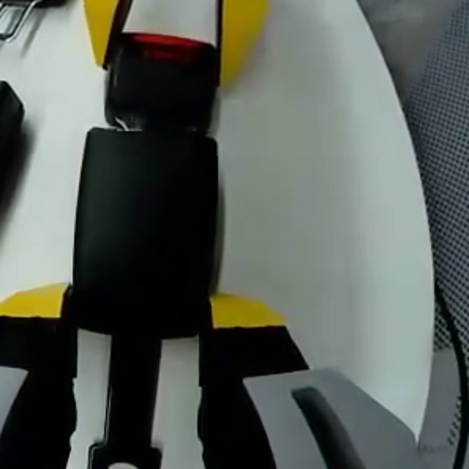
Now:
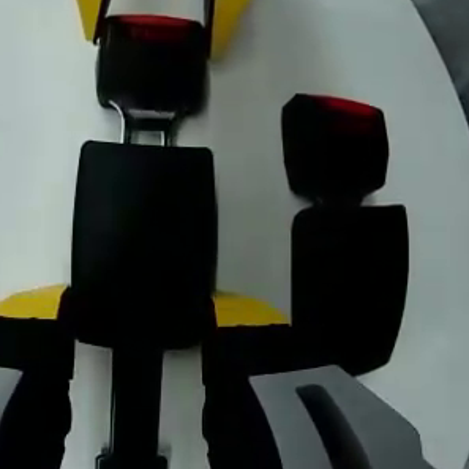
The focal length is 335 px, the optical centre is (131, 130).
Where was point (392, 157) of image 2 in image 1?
[265, 107]
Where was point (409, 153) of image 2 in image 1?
[293, 107]
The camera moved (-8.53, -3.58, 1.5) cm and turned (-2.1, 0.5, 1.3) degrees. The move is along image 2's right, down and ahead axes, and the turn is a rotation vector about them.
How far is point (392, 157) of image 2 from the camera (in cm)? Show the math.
Same point in image 1: (265, 107)
Lens distortion: too large to triangulate
Estimated depth ≈ 15.5 cm
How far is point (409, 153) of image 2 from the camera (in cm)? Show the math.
Same point in image 1: (293, 107)
Lens distortion: too large to triangulate
Estimated depth ≈ 15.6 cm
